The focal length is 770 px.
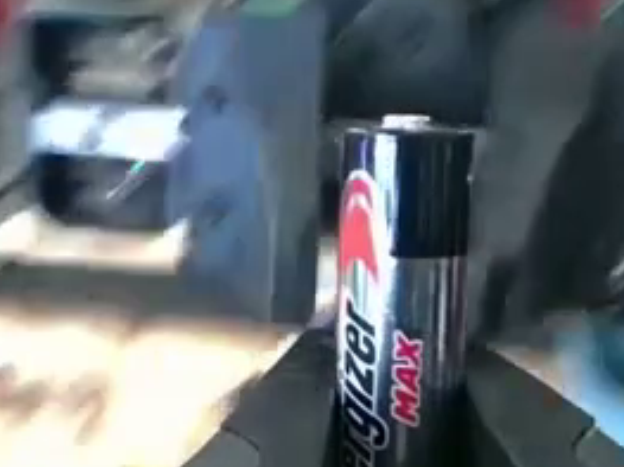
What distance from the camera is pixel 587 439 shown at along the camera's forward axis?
0.236 feet

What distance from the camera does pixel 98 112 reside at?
0.18 metres

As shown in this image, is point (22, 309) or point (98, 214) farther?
point (22, 309)

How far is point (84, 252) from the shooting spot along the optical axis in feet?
2.29

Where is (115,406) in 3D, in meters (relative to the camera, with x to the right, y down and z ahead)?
(-0.132, 0.116, 0.517)

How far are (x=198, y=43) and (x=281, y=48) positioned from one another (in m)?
0.02

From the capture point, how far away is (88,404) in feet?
1.71

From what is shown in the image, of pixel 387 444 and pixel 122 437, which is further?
pixel 122 437

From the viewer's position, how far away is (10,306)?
2.088 feet

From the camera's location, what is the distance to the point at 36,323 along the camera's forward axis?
613mm

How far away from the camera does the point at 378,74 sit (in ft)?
0.56

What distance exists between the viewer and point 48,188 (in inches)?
7.53

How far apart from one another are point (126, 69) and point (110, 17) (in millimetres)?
13

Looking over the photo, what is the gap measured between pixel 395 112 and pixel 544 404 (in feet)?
0.33

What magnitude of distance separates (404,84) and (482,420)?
106 mm

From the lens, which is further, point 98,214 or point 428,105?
point 98,214

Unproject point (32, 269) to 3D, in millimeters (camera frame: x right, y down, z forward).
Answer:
(-243, 31, 669)
